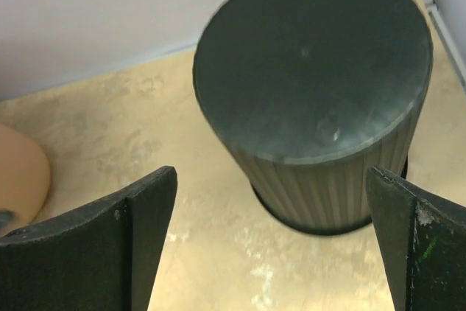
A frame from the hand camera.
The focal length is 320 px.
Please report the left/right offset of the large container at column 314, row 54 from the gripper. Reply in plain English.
For the large container at column 314, row 54: 3.3 centimeters to the right.
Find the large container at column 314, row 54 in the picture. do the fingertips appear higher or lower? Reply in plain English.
The fingertips are lower in the picture.
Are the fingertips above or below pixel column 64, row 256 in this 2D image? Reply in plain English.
In the 2D image, the fingertips are above pixel column 64, row 256.
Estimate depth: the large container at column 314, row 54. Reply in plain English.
The camera is 24.1 centimeters from the large container at column 314, row 54.
